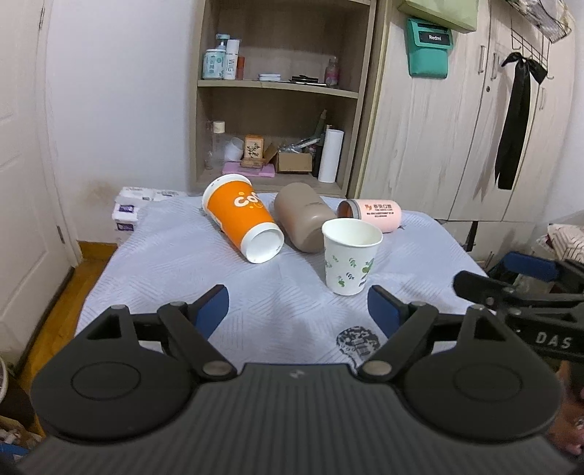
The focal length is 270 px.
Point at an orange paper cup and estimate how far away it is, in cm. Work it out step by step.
Location: (241, 217)
Opposite edges: (224, 233), (263, 204)
Apparent span = sqrt((263 - 224)**2 + (233 - 204)**2) = 49 px
Real span ~ 6.8 cm
Depth = focal length * real span / apparent span = 270 * 6.8 / 49 = 37.5 cm
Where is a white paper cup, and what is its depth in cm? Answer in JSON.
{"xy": [349, 257], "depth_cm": 29.8}
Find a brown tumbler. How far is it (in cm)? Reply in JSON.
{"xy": [303, 220], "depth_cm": 37.1}
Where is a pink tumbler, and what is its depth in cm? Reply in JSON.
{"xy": [374, 215], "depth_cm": 44.0}
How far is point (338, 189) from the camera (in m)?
0.868
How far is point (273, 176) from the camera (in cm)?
87.9
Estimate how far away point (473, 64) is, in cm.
60.5
